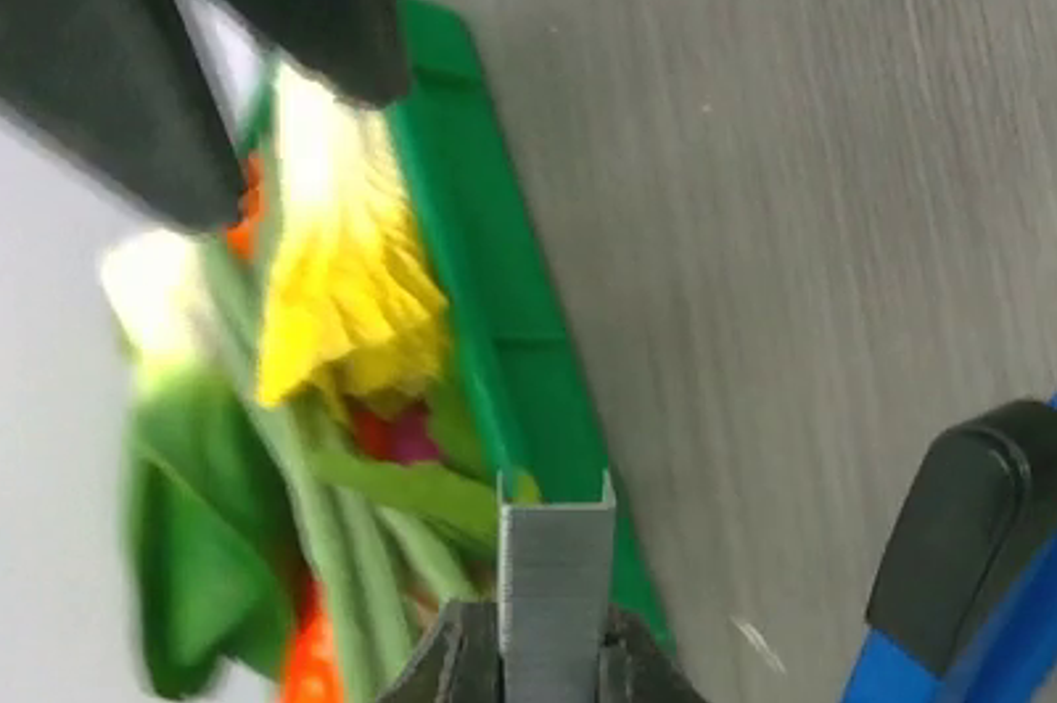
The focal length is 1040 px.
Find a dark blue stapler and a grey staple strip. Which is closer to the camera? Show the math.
Dark blue stapler: at (1031, 503), depth: about 22.2 cm
Grey staple strip: at (556, 548), depth: about 11.6 cm
Depths: 11.6 < 22.2
Closer to the camera: grey staple strip
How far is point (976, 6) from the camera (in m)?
0.280
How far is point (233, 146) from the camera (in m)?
0.135
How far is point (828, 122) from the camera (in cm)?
32.0
